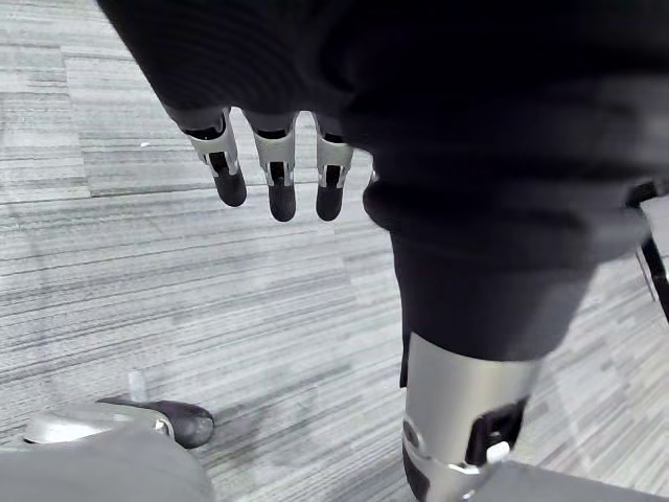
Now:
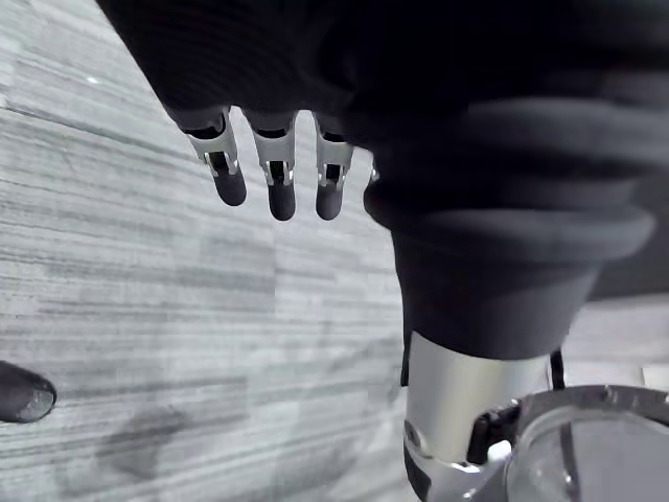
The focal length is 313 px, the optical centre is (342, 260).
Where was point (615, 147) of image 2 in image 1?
on the gripper
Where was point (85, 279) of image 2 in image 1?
[202, 318]
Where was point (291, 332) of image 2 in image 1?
[375, 315]
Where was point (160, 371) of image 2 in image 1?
[282, 377]
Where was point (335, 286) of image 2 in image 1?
hidden
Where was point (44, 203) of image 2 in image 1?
[150, 265]
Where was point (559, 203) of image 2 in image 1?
on the gripper
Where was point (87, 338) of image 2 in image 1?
[220, 365]
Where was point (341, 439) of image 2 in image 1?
hidden
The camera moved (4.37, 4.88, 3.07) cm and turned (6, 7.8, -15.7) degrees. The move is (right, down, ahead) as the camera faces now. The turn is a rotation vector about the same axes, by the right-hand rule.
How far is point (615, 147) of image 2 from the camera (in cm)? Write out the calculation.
In image 1: it moves with the camera, so can't triangulate
Depth by eye ~ 4.2 cm
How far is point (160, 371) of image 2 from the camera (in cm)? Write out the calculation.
In image 1: (282, 377)
Lens distortion: small
With the camera's turn undone = (282, 377) rotated by (-6, -7.8, 15.7) degrees = (196, 393)
Shift in x = 196 - 160 = 36 px
Pixels from centre = 196 - 342 = -146 px
Depth = (focal length * move right - pixels from centre * move ahead) / shift = (313 * 4.37 - (-146) * 3.07) / 36 = (1367.81 - (-448.22)) / 36 = 1816.03 / 36 = 50.4 cm
